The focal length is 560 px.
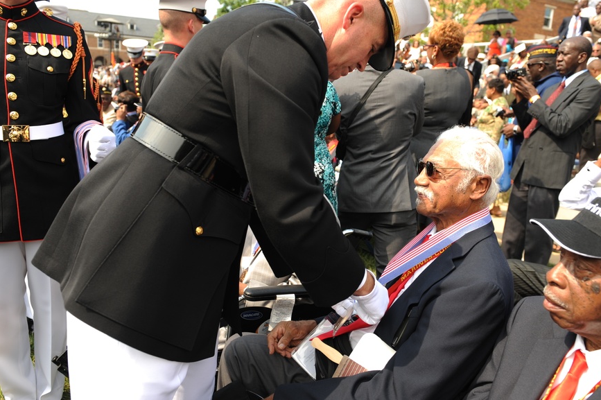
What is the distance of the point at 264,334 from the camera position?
2.94 meters

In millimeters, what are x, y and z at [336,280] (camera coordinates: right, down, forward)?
(110, 245, 1702)

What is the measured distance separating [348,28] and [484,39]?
84.1 ft

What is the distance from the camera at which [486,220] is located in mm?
2341

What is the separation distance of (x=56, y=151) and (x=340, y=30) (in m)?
1.77

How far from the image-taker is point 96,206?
1.70m

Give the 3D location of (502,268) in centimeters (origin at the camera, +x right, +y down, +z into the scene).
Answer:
(79, 27, 217)

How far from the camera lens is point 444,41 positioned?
4983 millimetres

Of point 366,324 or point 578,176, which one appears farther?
point 578,176

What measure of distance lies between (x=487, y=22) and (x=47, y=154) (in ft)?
51.7

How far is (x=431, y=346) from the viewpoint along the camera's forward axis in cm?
201

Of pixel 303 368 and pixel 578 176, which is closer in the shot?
pixel 303 368

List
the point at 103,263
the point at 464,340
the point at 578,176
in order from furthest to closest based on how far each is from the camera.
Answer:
the point at 578,176 → the point at 464,340 → the point at 103,263

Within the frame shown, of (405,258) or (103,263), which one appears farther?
(405,258)

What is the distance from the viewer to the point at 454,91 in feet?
16.3

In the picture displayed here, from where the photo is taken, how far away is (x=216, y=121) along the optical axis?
1.61 m

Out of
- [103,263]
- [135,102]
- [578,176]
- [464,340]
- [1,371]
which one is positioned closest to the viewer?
[103,263]

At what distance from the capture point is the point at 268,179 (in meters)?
1.54

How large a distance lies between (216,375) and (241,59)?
1.91 meters

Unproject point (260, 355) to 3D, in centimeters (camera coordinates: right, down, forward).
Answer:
(-19, 74, 264)

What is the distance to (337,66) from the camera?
183 cm

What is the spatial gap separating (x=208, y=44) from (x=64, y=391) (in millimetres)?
2563

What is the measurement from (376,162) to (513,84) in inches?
68.6
